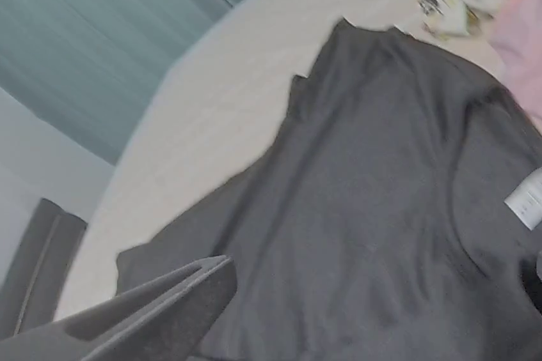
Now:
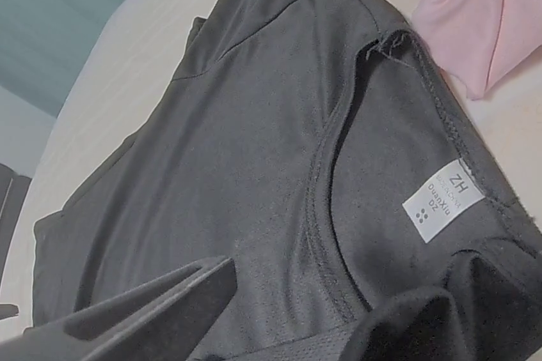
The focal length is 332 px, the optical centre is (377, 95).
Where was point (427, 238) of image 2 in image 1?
[529, 225]
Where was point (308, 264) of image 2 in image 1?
[439, 255]
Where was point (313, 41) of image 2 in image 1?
[416, 94]
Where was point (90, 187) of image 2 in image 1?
[186, 218]
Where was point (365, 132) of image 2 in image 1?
[472, 159]
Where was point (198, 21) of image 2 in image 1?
[297, 78]
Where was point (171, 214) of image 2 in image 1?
[293, 234]
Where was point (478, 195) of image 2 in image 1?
out of view
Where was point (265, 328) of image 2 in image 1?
[402, 308]
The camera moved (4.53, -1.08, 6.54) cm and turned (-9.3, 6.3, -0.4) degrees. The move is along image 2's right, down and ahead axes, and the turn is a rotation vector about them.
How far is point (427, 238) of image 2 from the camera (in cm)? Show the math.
Same point in image 1: (529, 225)
Lens distortion: too large to triangulate
Depth by eye ≈ 12.1 cm
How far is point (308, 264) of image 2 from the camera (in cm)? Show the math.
Same point in image 1: (439, 255)
Lens distortion: too large to triangulate
Depth by eye ≈ 13.6 cm
